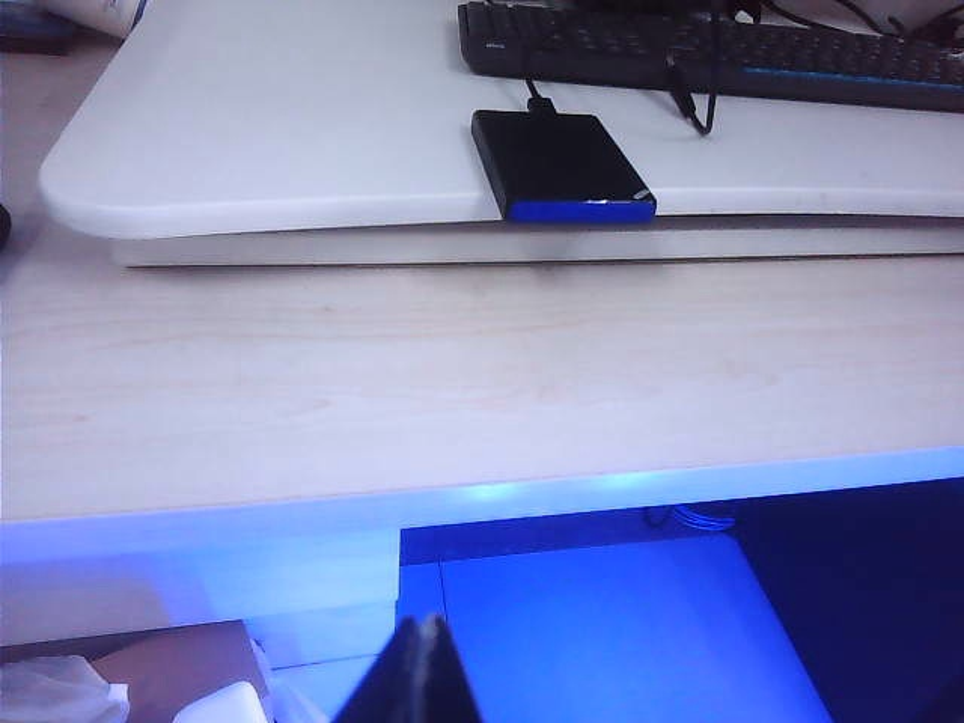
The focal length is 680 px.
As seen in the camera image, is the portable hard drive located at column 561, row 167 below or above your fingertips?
Above.

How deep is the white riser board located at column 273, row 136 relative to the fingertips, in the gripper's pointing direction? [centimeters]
33.6cm.

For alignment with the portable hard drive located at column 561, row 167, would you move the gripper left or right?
Right.

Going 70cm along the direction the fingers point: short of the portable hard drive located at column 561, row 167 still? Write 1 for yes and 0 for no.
0

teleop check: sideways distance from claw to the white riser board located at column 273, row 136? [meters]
Left: 0.119m.

